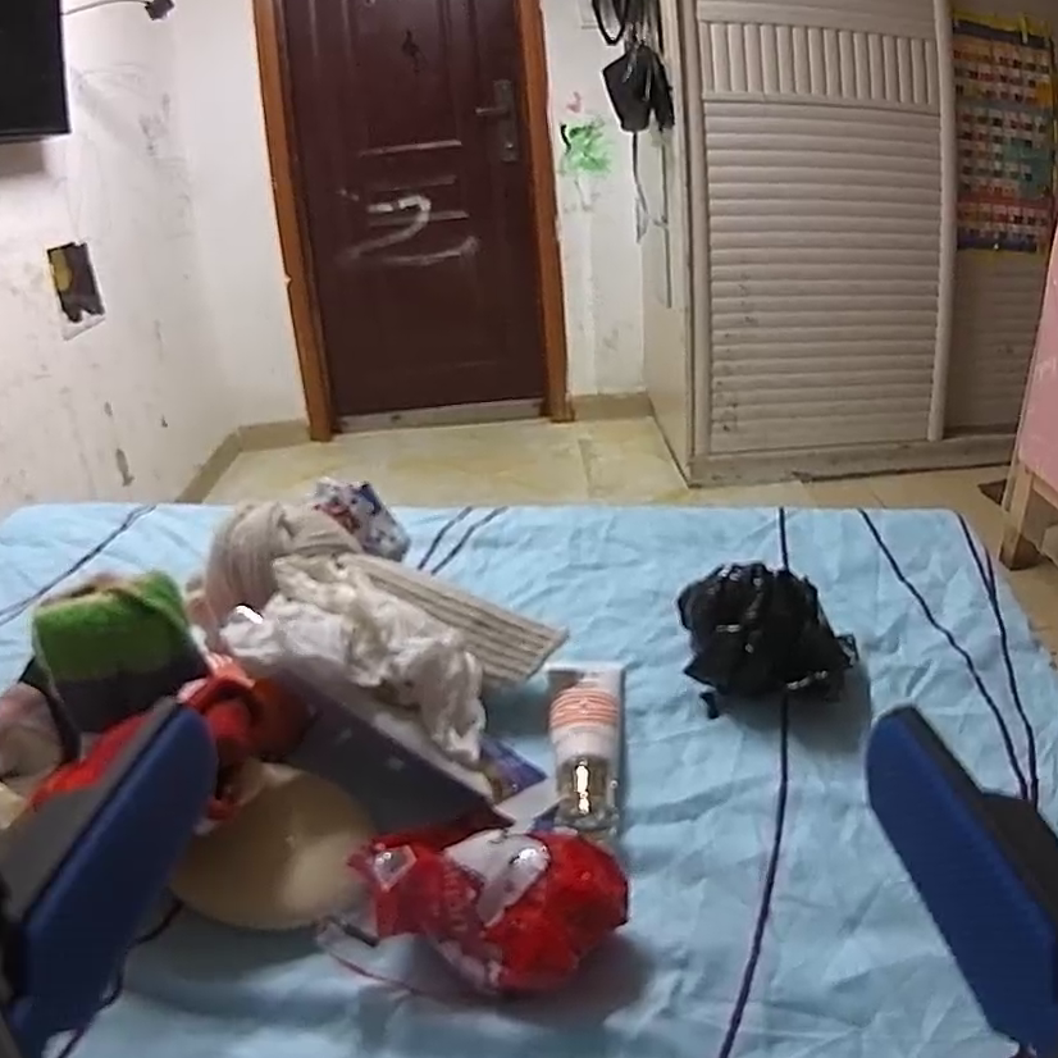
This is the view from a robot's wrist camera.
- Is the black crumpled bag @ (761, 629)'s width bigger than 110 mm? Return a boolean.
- False
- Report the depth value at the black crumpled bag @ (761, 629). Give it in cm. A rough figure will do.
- From the viewpoint of this photo, the black crumpled bag @ (761, 629) is 26 cm away.
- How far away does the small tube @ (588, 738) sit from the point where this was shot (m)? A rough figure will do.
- The small tube @ (588, 738) lies at roughly 0.24 m from the camera.
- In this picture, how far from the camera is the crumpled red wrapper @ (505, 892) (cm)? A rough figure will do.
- The crumpled red wrapper @ (505, 892) sits 17 cm from the camera.
